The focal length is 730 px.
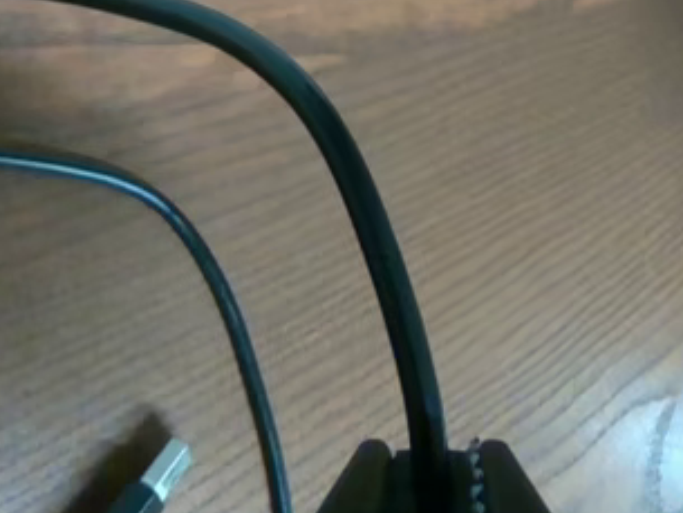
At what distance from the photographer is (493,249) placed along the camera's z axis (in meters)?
0.262

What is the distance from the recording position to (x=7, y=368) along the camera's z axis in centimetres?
17.0

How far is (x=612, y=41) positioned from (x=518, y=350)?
0.544 ft

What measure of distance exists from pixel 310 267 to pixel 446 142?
0.247ft

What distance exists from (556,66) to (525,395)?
0.140 meters

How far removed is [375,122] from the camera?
0.782 feet

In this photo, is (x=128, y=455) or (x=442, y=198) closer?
(x=128, y=455)

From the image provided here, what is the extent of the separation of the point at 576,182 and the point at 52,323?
0.687ft

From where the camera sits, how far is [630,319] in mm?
304

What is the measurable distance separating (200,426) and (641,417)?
196 mm

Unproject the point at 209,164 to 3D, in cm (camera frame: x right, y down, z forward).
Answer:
(-3.5, -2.5, 20.3)

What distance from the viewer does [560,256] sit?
284 millimetres

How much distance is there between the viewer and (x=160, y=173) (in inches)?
7.67

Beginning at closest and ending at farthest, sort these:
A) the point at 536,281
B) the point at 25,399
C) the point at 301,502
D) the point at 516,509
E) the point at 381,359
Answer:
the point at 516,509, the point at 25,399, the point at 301,502, the point at 381,359, the point at 536,281

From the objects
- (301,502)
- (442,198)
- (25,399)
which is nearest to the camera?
(25,399)

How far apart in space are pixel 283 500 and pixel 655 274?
20.7 centimetres

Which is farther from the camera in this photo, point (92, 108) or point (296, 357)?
point (296, 357)

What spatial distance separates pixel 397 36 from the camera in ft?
0.820

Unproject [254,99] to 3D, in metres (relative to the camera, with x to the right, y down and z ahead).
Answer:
(-0.025, -0.046, 0.214)

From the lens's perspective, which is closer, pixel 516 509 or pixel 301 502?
pixel 516 509

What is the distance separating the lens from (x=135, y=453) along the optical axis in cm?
18.2

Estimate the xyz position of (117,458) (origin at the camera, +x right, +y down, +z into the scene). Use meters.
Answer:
(-0.051, 0.047, 0.179)

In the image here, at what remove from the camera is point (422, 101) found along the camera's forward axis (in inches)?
9.91
